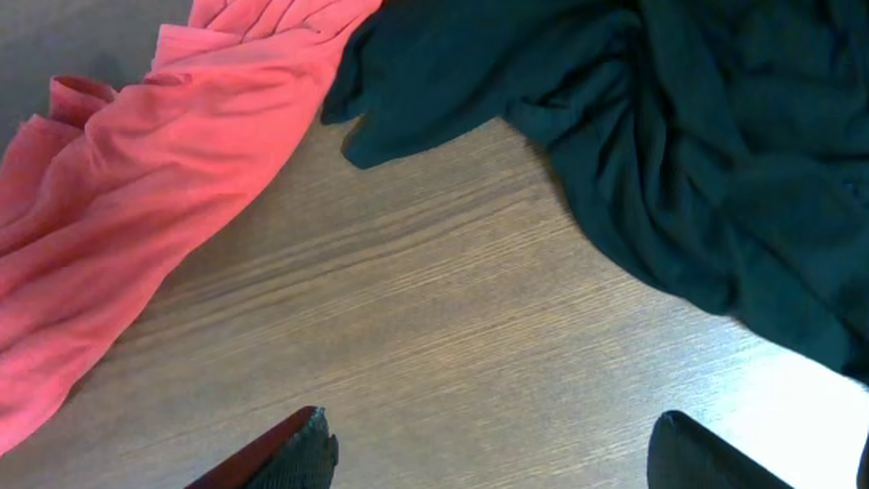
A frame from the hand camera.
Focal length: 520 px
<question>How far should the end effector advance along its axis to be level with the cloth seen at column 130, row 174 (mm)?</question>
<answer>Approximately 258 millimeters</answer>
<question>Is the cloth seen at column 130, row 174 positioned to the left or right of the gripper in this frame?</question>
<answer>Left</answer>
